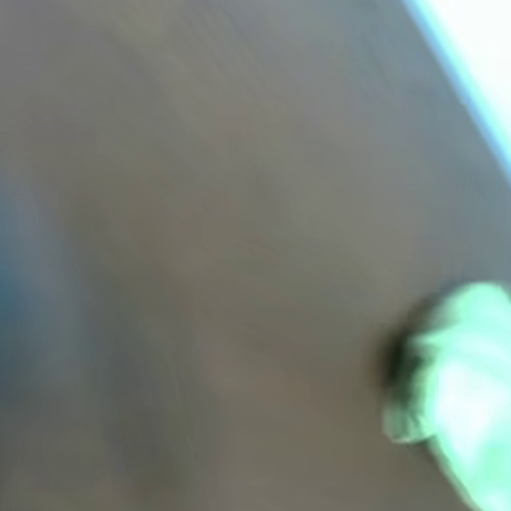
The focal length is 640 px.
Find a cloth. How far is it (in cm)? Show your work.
Position in the image: (486, 347)
Edge pixels: (473, 508), (484, 284)
Size in pixels = √((484 − 473)² + (508 − 284)²) = 224 px
Actual size ≈ 16.5 cm
Distance from the camera = focal length × actual size / size in pixels = 640 × 16.5 / 224 = 47.1 cm
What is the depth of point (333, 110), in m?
0.411
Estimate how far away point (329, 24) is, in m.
0.434
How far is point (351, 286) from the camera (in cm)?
38.0
